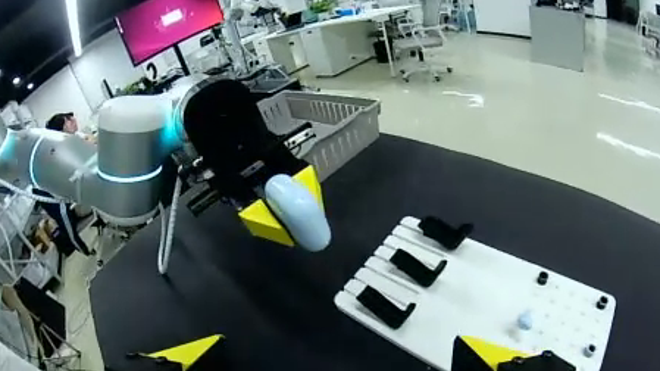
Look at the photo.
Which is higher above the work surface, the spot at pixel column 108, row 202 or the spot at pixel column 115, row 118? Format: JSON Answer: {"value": "spot at pixel column 115, row 118"}
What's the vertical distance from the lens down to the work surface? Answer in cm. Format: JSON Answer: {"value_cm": 29.8}
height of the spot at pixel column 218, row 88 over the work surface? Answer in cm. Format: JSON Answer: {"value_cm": 24.9}
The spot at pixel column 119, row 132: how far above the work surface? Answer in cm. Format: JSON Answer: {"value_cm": 24.7}
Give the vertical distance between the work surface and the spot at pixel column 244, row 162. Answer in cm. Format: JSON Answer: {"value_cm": 18.0}
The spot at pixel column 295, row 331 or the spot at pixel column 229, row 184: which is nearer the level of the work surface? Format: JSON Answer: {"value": "spot at pixel column 295, row 331"}
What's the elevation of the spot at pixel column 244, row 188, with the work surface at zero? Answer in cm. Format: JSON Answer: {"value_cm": 16.3}
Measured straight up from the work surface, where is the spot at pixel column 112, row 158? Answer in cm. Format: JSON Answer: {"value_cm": 22.4}
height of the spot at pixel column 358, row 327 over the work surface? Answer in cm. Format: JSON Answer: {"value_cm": 0.0}
